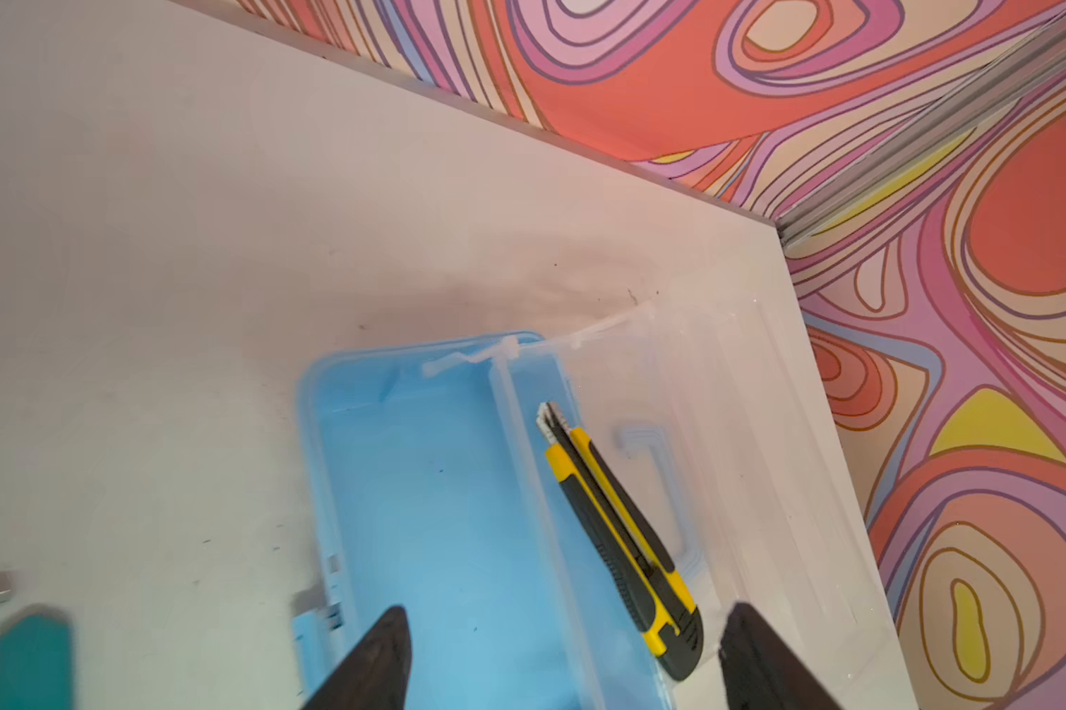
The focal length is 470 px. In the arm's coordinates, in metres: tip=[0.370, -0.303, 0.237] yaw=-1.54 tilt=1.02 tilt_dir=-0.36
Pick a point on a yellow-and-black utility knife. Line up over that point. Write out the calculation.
Yellow-and-black utility knife: pixel (654, 593)
Where the gripper would land: (347, 621)
Gap right in the image: about 0.146 m
Gap up in the image: about 0.012 m
Image right, in the arm's axes = (cos(yaw), sin(yaw)) = (cos(-1.54), sin(-1.54)) = (0.031, -1.000)
Image up, in the arm's axes = (-sin(yaw), cos(yaw)) = (1.000, 0.031)
Move = gap right * image right + gap up * image up = 0.146 * (0.031, -1.000) + 0.012 * (1.000, 0.031) = (0.017, -0.146) m
New position = tip + move = (0.370, -0.303) + (0.017, -0.146) = (0.387, -0.449) m
Length of the move = sqrt(0.017^2 + (-0.146)^2) = 0.147 m
Lined up before the move (within 0.02 m)? 0.147 >= 0.02, so no
